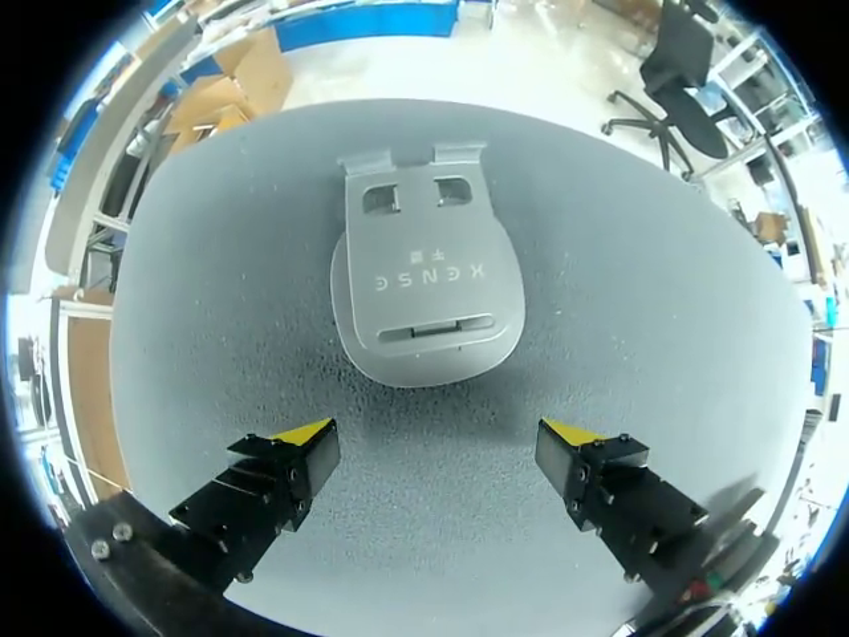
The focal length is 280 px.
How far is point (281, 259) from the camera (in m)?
0.122
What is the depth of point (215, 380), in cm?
11.8
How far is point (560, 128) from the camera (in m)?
0.133
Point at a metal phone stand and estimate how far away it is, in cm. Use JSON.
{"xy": [425, 285], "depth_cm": 10.1}
